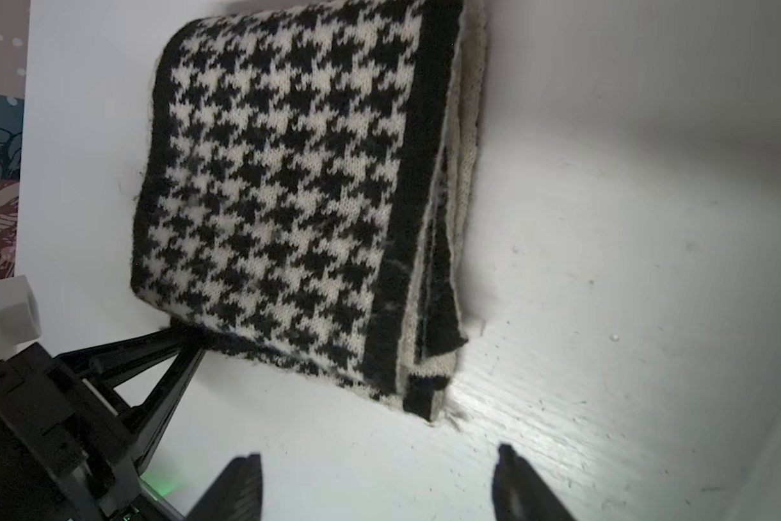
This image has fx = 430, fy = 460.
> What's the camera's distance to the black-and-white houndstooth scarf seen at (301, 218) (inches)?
~8.7 in
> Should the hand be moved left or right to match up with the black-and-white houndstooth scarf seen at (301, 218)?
left
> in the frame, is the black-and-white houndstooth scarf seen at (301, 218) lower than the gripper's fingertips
no
